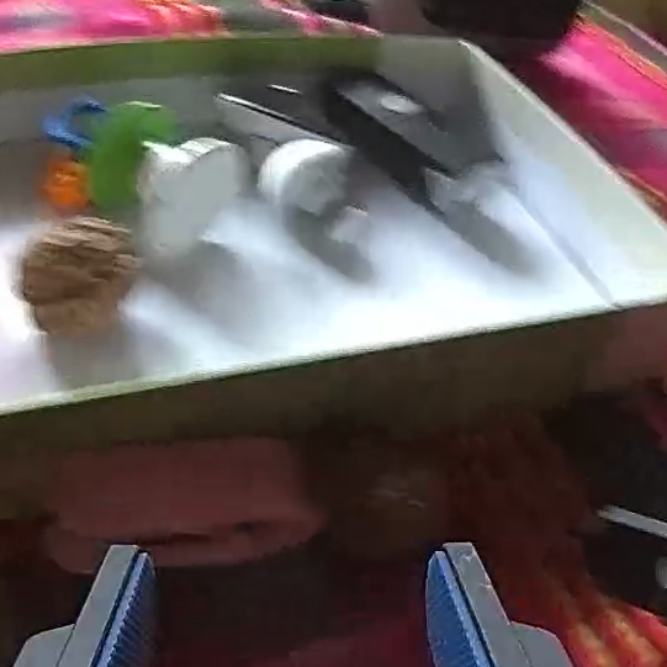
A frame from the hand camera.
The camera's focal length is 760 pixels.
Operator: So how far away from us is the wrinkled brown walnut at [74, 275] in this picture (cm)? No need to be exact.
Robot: 16
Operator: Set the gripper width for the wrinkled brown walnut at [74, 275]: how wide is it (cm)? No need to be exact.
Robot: 3
